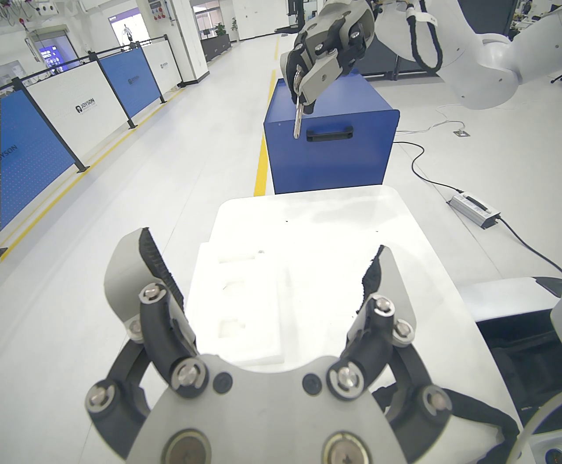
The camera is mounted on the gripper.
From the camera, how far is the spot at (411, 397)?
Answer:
0.07 m.
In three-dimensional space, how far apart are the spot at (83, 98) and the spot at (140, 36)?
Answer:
3.30 m.
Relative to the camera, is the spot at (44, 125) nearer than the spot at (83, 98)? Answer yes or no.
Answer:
Yes.
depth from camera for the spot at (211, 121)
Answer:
3.24 m.
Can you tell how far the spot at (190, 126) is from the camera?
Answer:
3.26 m.
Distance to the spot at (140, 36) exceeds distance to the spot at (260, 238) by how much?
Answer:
4.04 m.
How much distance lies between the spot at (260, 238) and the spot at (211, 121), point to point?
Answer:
3.33 m.
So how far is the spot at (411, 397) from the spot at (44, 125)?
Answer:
3.83 m.
